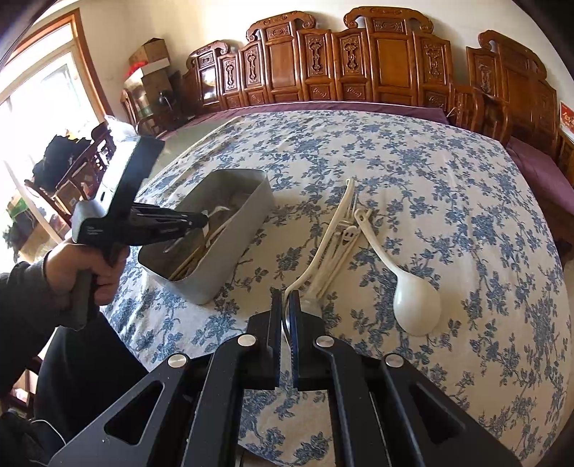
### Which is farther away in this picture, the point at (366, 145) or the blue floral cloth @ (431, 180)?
the point at (366, 145)

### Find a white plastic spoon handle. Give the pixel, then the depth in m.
(326, 238), 0.273 m

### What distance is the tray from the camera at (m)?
0.267 m

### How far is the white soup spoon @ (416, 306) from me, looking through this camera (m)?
0.174 m

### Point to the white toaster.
not in this picture

